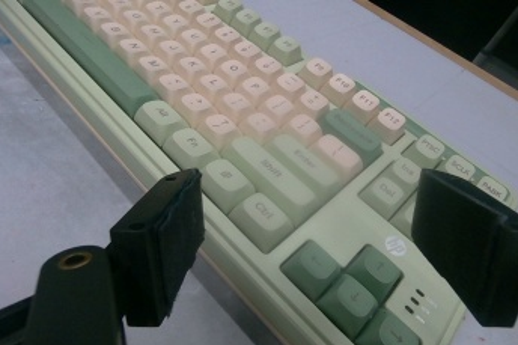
Set the gripper width for the Ctrl key located at (259, 219): how wide is it?
a: 1.2 centimetres b: 2.2 centimetres

b

